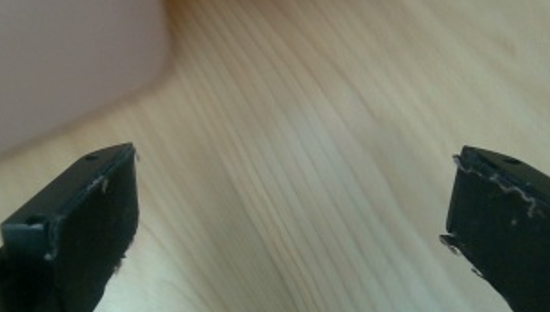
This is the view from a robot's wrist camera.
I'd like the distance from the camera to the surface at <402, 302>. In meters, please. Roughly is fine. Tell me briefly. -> From the lens, the surface at <402, 302> is about 0.17m away.
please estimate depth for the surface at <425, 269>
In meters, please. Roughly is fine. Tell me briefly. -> The z-distance from the camera to the surface at <425, 269> is 0.18m.
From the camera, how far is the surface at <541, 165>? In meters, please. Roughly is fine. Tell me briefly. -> The distance from the camera to the surface at <541, 165> is 0.20m.
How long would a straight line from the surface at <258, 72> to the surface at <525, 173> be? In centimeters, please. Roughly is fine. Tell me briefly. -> The segment joining the surface at <258, 72> and the surface at <525, 173> has a length of 14cm.
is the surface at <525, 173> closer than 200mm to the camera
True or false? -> True
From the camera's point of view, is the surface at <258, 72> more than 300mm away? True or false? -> False
